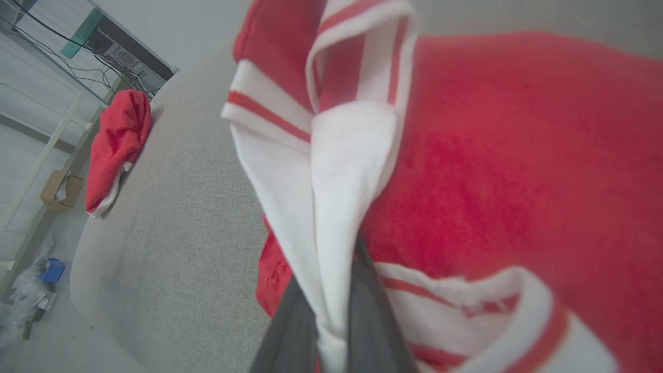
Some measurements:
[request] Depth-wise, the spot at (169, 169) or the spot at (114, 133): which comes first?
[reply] The spot at (169, 169).
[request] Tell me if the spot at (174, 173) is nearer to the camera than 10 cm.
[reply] No.
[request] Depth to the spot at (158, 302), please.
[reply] About 22.9 cm.
